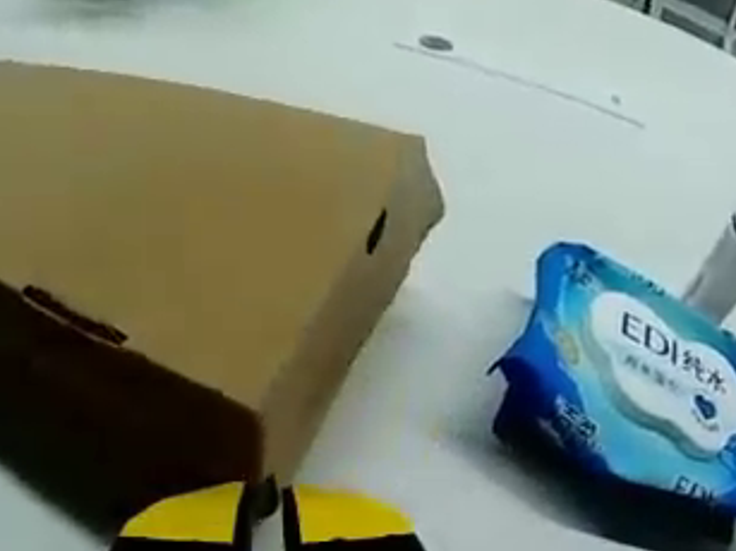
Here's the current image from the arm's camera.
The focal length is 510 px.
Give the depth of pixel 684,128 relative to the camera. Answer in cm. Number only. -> 48.2
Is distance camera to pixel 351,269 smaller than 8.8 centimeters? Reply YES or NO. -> NO
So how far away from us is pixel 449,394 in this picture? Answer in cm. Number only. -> 23.8
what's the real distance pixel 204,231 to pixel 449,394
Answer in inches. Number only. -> 5.7
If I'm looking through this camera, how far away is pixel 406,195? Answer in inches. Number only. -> 7.7
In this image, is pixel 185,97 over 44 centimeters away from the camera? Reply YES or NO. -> NO
